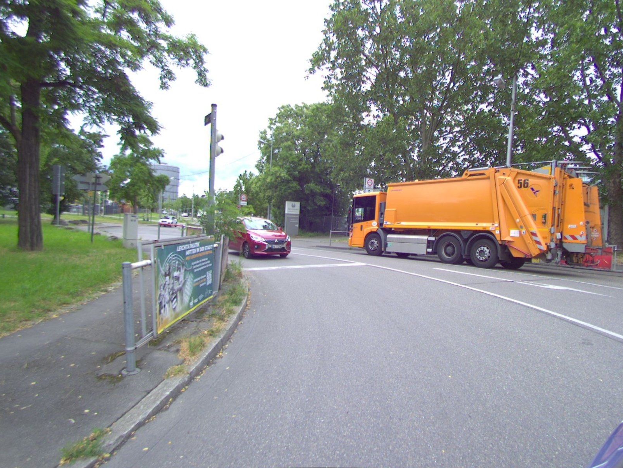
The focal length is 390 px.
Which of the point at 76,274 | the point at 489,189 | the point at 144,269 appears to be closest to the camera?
the point at 144,269

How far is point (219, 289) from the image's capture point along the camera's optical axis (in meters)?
7.16

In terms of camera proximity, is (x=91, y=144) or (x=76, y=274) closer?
(x=76, y=274)

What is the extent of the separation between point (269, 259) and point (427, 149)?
16451 mm

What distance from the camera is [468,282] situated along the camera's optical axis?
30.0 ft

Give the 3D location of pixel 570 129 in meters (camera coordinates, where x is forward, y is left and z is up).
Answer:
(19.38, -13.31, 5.15)

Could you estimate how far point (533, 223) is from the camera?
11941 millimetres

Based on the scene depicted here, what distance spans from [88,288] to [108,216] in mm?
71864

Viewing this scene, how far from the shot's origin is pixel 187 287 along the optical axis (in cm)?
486

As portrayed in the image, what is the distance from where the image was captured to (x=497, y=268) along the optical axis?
41.9 feet

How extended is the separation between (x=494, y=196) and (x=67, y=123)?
1320 centimetres

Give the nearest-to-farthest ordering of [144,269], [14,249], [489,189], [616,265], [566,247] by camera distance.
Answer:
[144,269]
[14,249]
[566,247]
[489,189]
[616,265]

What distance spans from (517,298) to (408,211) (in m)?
8.85

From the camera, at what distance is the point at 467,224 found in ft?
45.3

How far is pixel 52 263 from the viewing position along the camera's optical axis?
8.13m

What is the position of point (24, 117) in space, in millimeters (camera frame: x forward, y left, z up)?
(10013, 7264, 2824)

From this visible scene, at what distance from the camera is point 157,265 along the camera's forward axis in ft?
13.1

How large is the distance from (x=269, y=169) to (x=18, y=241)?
28109 millimetres

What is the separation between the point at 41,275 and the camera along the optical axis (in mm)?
6593

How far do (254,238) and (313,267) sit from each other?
3.02 m

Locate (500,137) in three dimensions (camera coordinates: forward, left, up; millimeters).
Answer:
(23762, -11838, 5840)

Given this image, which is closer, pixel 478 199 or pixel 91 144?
pixel 478 199

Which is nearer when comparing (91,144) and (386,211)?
(386,211)
